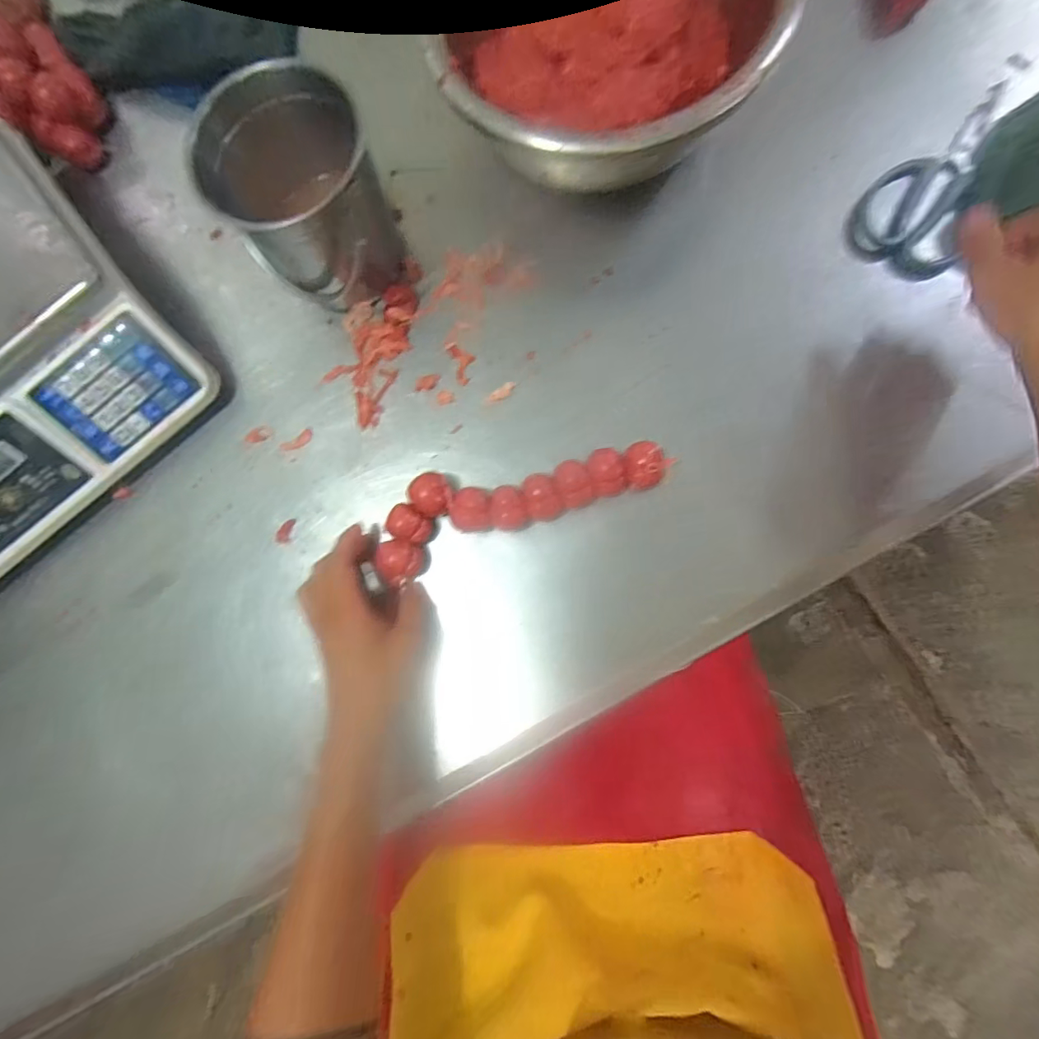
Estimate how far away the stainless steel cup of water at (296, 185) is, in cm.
41.6
